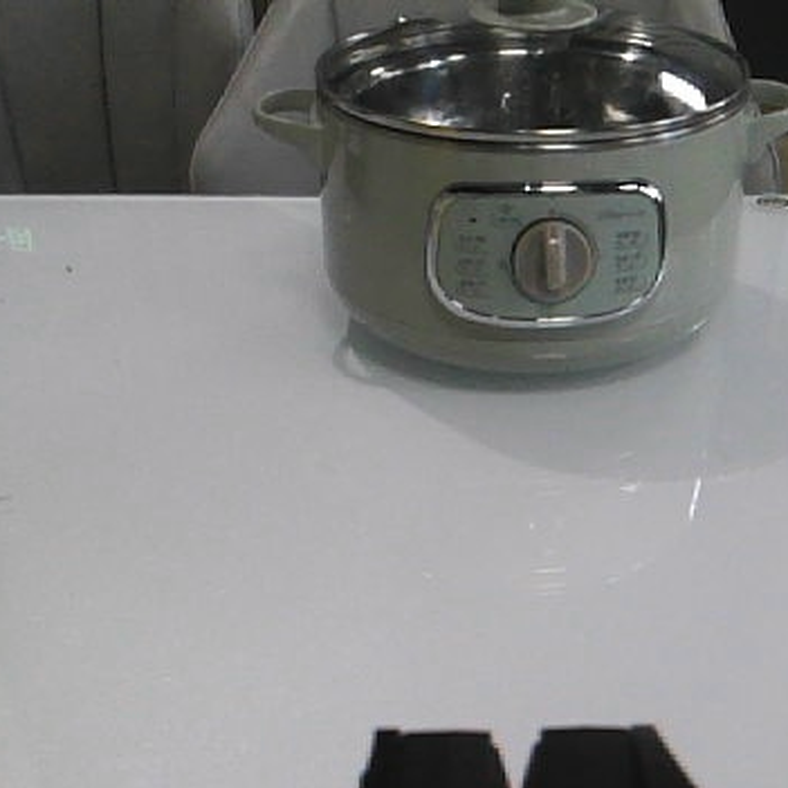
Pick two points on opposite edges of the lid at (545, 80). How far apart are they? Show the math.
True size ~ 23.3 cm
Edge pixels: (320, 88), (748, 73)
Apparent size = sqrt((748 - 320)**2 + (88 - 73)**2) = 428 px
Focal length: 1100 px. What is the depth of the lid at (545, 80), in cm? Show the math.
Depth = focal length * true size / apparent size = 1100 * 23.3 / 428 = 59.9 cm
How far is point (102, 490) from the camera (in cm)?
53.7
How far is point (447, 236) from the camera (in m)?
0.549
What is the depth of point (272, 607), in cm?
46.7
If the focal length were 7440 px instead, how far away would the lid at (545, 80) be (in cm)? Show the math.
Depth = focal length * true size / apparent size = 7440 * 23.3 / 428 = 405.0 cm
